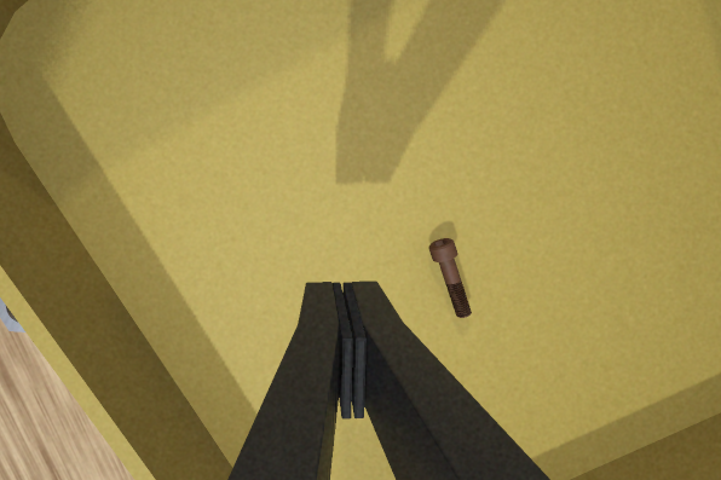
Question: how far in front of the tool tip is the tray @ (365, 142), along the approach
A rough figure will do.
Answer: The along-axis distance from the fingertips to the tray @ (365, 142) works out to 5 centimetres.

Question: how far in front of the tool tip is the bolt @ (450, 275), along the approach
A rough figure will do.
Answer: The along-axis distance from the fingertips to the bolt @ (450, 275) works out to 4 centimetres.

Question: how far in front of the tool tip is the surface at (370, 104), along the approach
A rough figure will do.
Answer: The along-axis distance from the fingertips to the surface at (370, 104) works out to 5 centimetres.

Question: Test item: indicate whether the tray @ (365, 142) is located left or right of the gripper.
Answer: For alignment with the tray @ (365, 142), the direction of travel is right.

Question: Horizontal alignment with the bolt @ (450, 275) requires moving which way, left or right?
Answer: Compared with the jaws, the bolt @ (450, 275) is off to the right.

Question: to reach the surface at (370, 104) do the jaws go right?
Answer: yes

